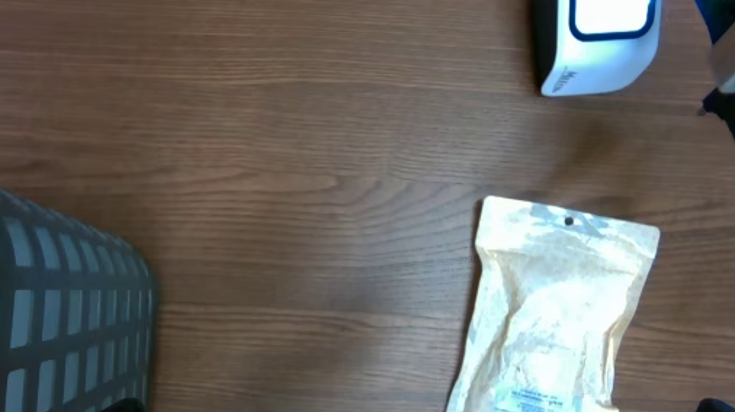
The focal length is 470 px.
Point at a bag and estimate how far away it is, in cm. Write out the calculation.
Pixel: (567, 258)
Opposite edges: (472, 321), (616, 349)
Size in the image = √((616 - 472)² + (349 - 321)²) = 147 px
Physical size ≈ 13.2 cm
Depth = focal length · physical size / size in the image = 470 · 13.2 / 147 = 42.2 cm
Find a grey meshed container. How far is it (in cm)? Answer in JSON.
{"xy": [44, 290], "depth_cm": 22.4}
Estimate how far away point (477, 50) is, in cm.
44.8
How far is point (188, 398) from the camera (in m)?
0.418
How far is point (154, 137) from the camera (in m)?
0.425
